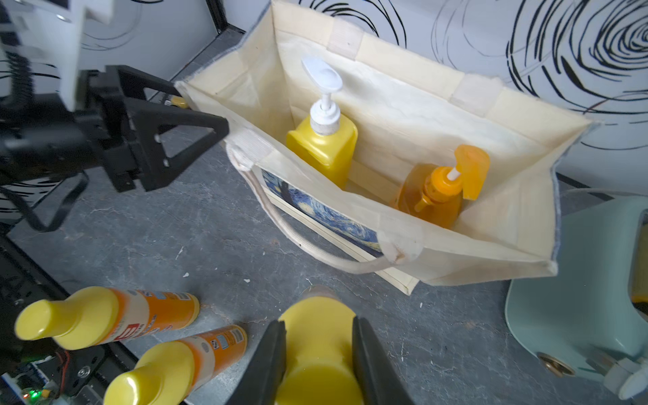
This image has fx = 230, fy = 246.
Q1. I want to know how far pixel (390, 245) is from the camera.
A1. around 7.2 in

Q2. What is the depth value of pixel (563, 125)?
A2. around 7.8 in

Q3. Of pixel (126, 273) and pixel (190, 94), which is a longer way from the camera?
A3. pixel (126, 273)

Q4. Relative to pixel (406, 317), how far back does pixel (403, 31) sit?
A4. around 3.5 in

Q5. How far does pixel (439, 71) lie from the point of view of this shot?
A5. around 9.4 in

